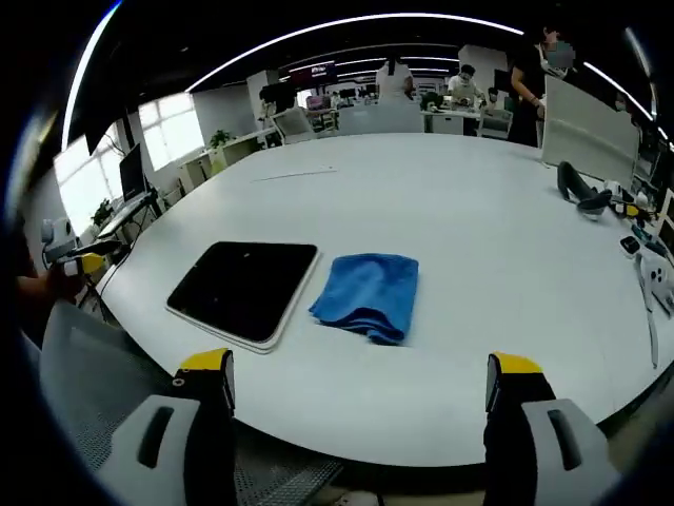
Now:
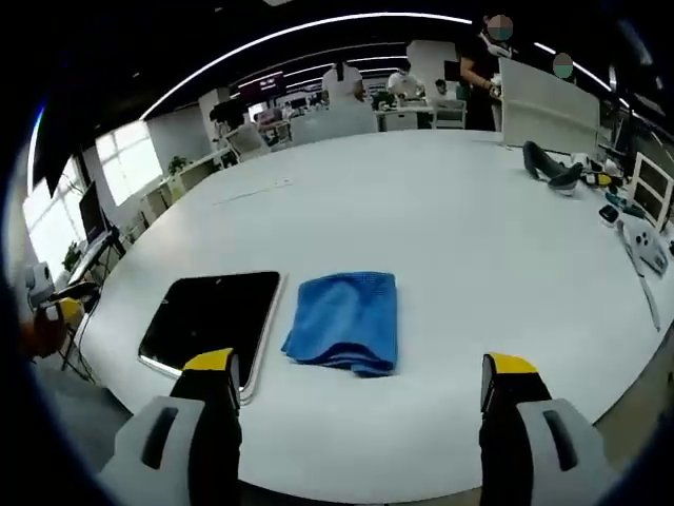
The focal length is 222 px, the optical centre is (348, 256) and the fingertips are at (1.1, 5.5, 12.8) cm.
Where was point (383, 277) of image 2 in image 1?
[409, 262]
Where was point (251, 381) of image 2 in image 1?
[276, 333]
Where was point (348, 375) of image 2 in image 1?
[363, 340]
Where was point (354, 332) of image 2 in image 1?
[376, 302]
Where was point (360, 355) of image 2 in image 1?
[378, 322]
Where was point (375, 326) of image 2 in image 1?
[395, 301]
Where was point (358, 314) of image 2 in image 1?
[382, 290]
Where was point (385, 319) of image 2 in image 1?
[405, 298]
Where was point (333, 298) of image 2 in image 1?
[362, 274]
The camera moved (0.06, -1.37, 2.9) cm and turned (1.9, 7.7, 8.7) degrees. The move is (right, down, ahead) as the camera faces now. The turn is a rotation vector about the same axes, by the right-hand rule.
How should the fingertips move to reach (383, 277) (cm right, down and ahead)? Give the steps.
In image 1: (409, 262)
Lens distortion: small
Corrected for the turn = (409, 262) rotated by (-1.9, -7.7, -8.7) degrees = (379, 262)
Parallax in y = 262 - 277 = -15 px
Pixels from centre = 262 - 256 = 6 px
Depth = (focal length * move down - pixels from centre * move ahead) / parallax = (222 * (-1.37) - 6 * 2.9) / (-15) = (-304.14 - 17.4) / (-15) = -321.54 / (-15) = 21.4 cm
Right of the camera = (x - centre x) * depth / focal length = (383 - 348) * 21.4 / 222 = 3.4 cm
Down from the camera = (y - centre y) * depth / focal length = (277 - 256) * 21.4 / 222 = 2.0 cm
Offset = (right, down, depth) - fingertips = (3.4, 2.0, 21.4) - (1.1, 5.5, 12.8) = (2.3, -3.5, 8.6) cm
Between the fingers? no
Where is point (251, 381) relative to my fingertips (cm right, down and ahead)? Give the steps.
In image 1: (276, 333)
Lens distortion: too large to triangulate
Depth by eye ~ 15.8 cm
Right of the camera ~ -8.5 cm
Down from the camera ~ 10.8 cm
Offset = (right, down, depth) - fingertips = (-8.5, 10.8, 15.8) - (1.1, 5.5, 12.8) = (-9.6, 5.3, 3.0) cm
Between the fingers? no
